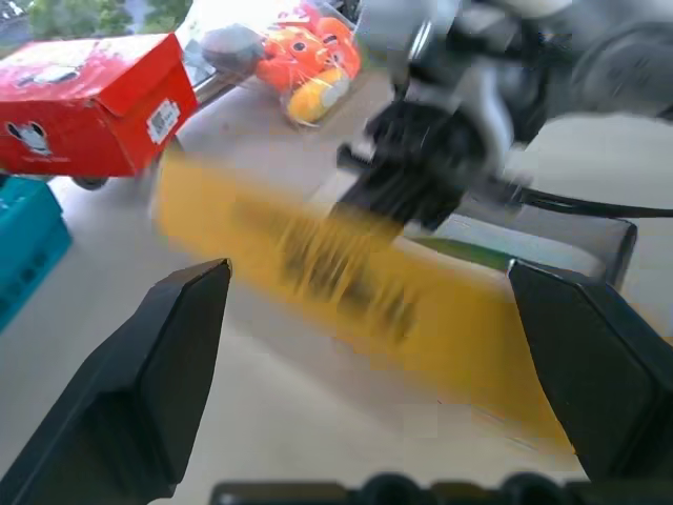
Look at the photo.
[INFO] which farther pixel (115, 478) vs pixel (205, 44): pixel (205, 44)
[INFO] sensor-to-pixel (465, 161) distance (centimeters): 19.5
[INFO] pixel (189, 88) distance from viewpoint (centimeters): 47.7
